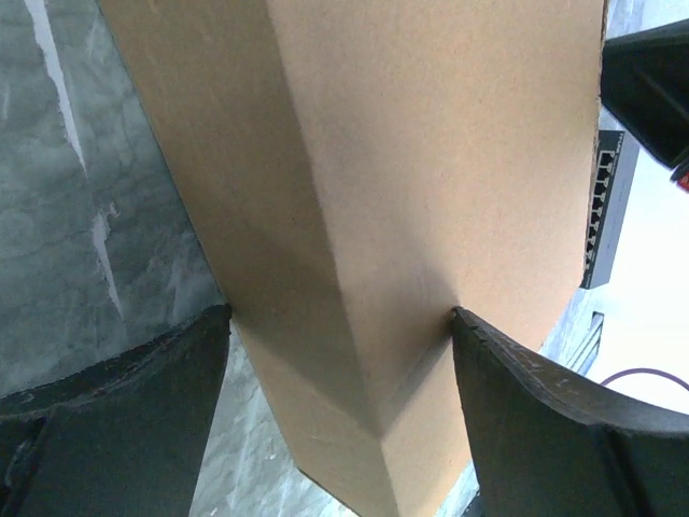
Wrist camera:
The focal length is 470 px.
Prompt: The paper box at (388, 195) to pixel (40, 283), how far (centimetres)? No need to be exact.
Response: 9 cm

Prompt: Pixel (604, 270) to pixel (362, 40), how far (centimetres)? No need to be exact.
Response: 49 cm

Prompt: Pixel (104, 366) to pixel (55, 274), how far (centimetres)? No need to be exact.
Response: 4 cm

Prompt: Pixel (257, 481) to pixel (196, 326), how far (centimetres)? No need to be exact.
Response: 10 cm

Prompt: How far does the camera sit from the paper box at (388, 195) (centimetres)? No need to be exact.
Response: 11 cm

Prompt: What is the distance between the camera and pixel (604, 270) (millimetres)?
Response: 493 mm

